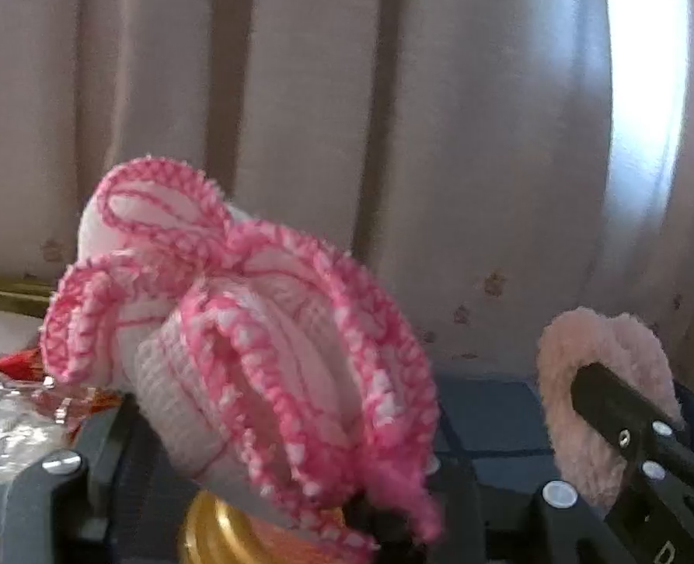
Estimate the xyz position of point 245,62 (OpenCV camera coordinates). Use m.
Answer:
(-0.061, -0.142, 0.281)

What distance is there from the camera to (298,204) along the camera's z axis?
317 millimetres

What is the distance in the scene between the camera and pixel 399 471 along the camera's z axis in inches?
2.93

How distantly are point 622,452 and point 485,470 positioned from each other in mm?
166

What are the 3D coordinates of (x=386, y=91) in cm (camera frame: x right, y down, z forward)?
(3.1, -12.9, 30.9)

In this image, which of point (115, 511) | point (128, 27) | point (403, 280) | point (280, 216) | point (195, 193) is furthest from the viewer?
point (403, 280)

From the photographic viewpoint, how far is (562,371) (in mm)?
161

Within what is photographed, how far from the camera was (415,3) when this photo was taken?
286 mm

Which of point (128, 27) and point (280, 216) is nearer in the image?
point (128, 27)

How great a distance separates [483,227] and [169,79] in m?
0.242

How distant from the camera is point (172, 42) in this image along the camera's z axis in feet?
0.823

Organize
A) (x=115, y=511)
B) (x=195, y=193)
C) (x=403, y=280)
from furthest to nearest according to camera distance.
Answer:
(x=403, y=280), (x=195, y=193), (x=115, y=511)

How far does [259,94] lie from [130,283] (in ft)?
0.777

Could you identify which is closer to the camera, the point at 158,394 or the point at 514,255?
the point at 158,394

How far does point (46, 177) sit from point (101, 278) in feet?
0.874

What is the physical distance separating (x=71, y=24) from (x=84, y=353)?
11.31 inches

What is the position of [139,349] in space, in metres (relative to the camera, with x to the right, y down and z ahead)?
(-0.037, 0.013, 0.079)

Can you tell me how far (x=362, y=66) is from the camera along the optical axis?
0.283 m

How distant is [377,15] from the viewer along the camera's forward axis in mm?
271

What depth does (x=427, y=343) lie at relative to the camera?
385 millimetres

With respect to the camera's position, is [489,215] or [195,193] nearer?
[195,193]

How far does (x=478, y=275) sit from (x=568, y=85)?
0.162 metres

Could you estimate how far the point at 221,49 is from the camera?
276 millimetres
